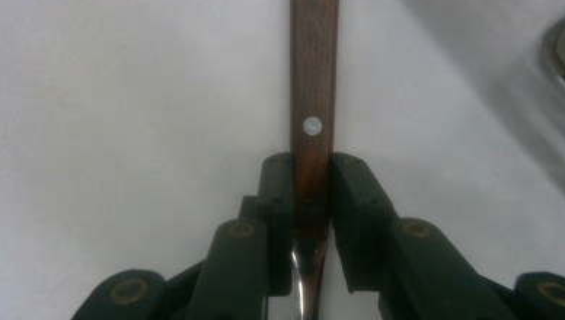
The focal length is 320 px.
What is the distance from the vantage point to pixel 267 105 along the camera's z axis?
112 millimetres

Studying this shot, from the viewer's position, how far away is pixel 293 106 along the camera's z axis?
0.09 metres

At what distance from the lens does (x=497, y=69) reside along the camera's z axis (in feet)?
0.35

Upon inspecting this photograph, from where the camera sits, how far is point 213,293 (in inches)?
1.99

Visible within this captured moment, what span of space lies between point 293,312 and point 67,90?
0.11m

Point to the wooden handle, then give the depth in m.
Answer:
[313,70], 0.084 m

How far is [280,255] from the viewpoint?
0.07 m

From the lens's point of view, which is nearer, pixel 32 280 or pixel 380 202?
pixel 380 202

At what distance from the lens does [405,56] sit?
0.11 metres

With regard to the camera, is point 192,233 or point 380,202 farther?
point 192,233

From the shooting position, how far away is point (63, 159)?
11.9cm

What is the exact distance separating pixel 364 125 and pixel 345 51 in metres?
0.03

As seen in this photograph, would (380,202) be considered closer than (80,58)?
Yes

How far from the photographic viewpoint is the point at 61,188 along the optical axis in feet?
0.39

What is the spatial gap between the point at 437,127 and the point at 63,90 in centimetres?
13.6

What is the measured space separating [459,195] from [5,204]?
169mm

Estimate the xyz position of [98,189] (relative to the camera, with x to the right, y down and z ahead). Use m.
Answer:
(-0.069, 0.011, 0.118)

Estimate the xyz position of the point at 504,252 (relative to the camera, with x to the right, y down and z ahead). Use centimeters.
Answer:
(7.8, 3.2, 11.0)
